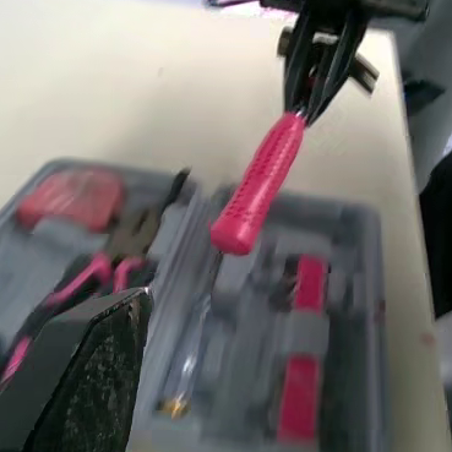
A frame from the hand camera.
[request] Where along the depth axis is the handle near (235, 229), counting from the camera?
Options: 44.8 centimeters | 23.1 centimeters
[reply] 23.1 centimeters
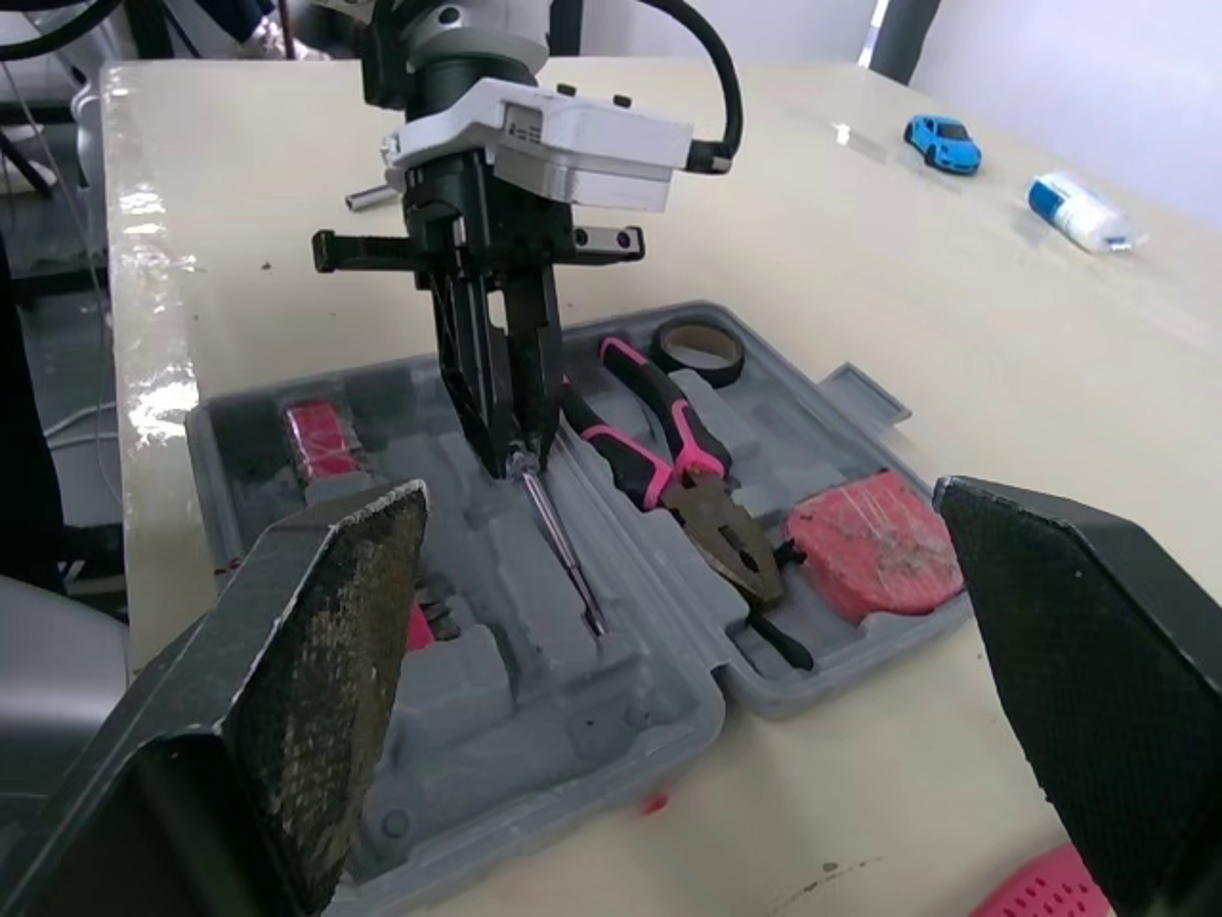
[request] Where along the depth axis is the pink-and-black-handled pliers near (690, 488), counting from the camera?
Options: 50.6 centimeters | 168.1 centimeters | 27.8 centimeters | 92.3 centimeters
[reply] 27.8 centimeters
